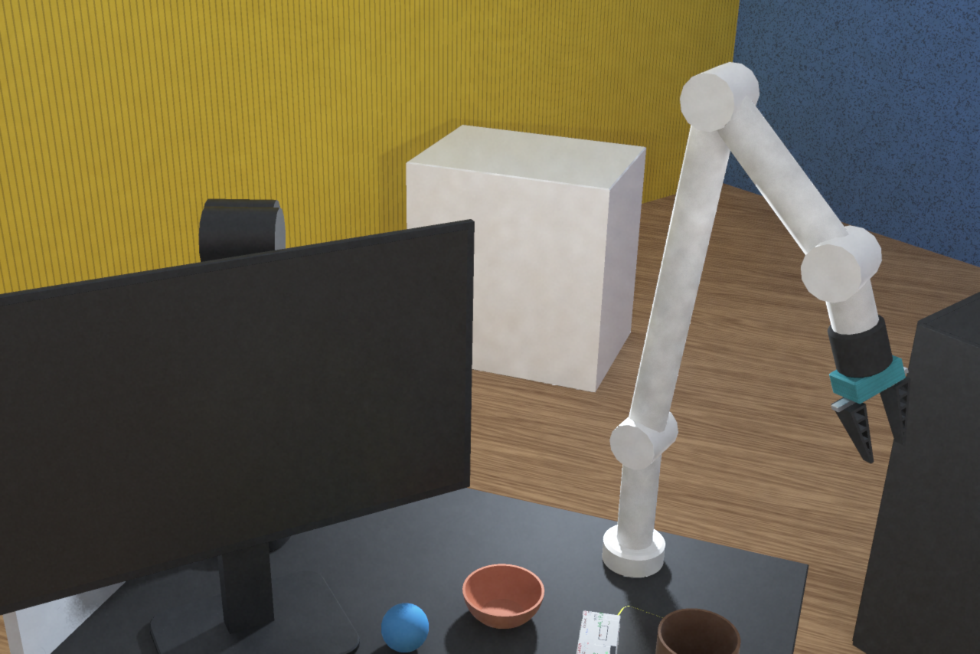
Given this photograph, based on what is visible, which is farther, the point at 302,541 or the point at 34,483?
the point at 302,541

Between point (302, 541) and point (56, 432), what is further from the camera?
point (302, 541)

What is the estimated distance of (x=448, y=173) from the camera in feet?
11.13

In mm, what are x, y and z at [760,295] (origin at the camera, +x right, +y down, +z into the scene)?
(1017, -117, 4236)

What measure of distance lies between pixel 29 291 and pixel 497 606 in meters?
0.68

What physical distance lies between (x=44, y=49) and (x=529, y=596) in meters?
2.51

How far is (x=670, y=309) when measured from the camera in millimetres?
1307

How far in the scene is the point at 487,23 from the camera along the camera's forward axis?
421.6 centimetres

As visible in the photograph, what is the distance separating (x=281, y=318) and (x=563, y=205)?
7.151 ft

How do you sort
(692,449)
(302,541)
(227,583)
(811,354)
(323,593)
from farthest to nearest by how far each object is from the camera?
(811,354)
(692,449)
(302,541)
(323,593)
(227,583)

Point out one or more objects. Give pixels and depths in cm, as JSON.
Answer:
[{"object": "ball", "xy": [404, 627], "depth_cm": 130.5}]

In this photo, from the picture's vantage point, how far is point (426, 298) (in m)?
1.27

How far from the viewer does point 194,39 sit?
3495 millimetres

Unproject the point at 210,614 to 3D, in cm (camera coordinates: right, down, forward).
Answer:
(-34.0, 35.0, 137.3)

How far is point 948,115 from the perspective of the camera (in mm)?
4482

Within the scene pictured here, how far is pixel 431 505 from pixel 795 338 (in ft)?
8.45

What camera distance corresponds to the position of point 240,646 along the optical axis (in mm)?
1323

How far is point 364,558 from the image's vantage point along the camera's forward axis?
4.906 feet
